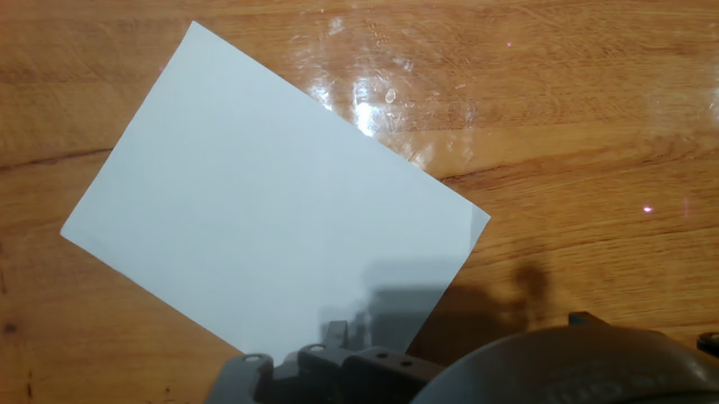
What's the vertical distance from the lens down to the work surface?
Approx. 42.7 centimetres.
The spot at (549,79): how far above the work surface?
Approx. 0.0 centimetres.
